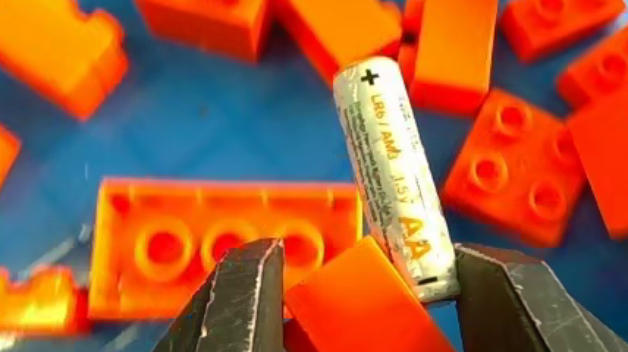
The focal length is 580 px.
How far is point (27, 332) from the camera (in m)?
0.121
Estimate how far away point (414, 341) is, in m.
0.093
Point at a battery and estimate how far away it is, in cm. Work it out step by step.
Position in the image: (407, 222)
Endpoints: (360, 62), (429, 301)
Apparent size = sqrt((429 - 360)**2 + (301 - 62)**2) = 249 px
Physical size ~ 4.7 cm
Distance from the camera = focal length * physical size / apparent size = 580 * 4.7 / 249 = 10.9 cm
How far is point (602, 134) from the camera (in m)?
0.133
